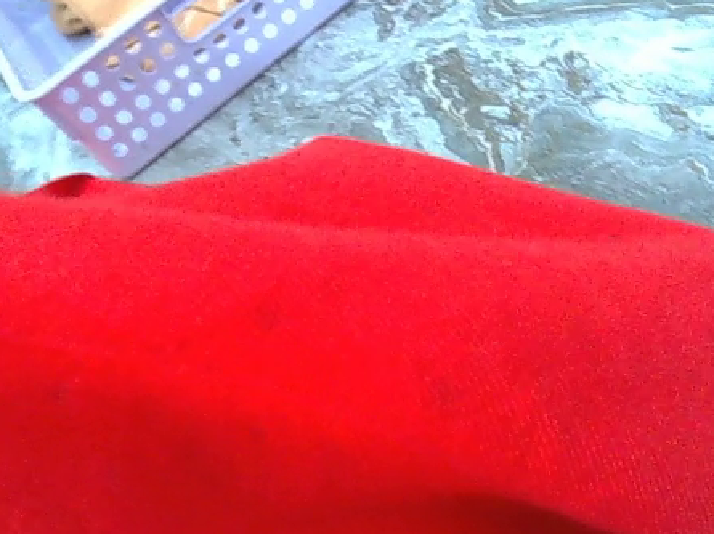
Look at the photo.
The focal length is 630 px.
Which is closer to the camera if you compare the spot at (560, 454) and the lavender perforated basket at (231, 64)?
Going with the spot at (560, 454).

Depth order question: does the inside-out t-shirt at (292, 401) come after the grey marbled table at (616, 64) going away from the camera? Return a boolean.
false

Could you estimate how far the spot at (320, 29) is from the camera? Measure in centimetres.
Estimated at 41.9 cm.

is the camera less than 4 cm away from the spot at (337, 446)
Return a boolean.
false

